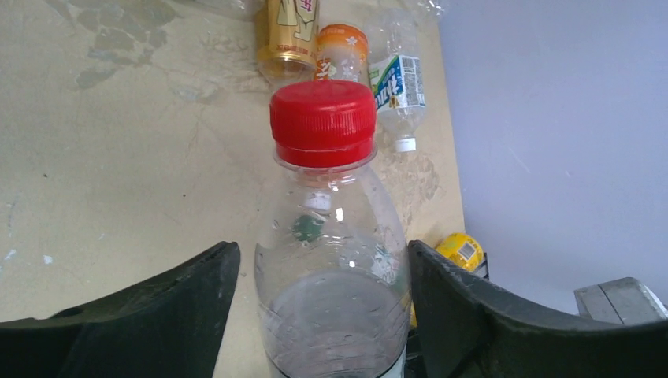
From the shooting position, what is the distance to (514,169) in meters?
0.63

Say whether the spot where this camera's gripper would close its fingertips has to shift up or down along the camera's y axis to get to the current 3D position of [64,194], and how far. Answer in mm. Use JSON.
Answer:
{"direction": "up", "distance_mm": 23}

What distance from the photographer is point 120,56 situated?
0.975ft

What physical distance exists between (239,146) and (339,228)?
271 mm

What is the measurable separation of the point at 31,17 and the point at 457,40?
2.068 ft

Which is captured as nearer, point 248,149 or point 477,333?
point 477,333

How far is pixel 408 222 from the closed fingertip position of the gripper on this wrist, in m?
0.43

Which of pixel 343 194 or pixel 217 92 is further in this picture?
pixel 217 92

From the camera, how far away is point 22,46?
256mm

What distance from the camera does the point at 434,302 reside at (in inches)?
4.21

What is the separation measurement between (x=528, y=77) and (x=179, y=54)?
546mm

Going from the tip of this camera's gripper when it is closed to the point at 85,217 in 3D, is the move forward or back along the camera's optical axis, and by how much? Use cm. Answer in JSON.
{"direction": "forward", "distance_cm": 13.1}

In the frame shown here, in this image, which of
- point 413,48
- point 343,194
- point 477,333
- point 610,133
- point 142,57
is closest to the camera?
point 477,333

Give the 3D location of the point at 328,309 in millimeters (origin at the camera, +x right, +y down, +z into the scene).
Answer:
(-4, 46, 135)

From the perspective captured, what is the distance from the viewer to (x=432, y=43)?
24.32 inches

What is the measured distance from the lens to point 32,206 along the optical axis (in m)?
0.26

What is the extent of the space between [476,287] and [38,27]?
0.36 m

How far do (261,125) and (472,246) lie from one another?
398mm

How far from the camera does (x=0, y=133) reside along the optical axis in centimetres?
24.7

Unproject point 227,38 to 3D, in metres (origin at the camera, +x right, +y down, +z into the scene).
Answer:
(-0.120, -0.166, 0.362)

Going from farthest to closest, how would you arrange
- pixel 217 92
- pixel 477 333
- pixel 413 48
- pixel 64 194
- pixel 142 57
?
1. pixel 413 48
2. pixel 217 92
3. pixel 142 57
4. pixel 64 194
5. pixel 477 333

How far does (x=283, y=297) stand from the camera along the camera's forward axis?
0.13 meters

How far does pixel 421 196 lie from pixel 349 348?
1.551 ft

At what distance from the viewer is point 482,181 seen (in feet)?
2.22

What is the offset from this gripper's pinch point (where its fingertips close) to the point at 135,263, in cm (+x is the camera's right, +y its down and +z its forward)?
(-17.5, 4.0, 15.4)

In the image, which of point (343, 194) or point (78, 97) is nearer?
point (343, 194)

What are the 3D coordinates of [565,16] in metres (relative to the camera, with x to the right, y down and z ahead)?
(0.355, -0.275, 0.523)
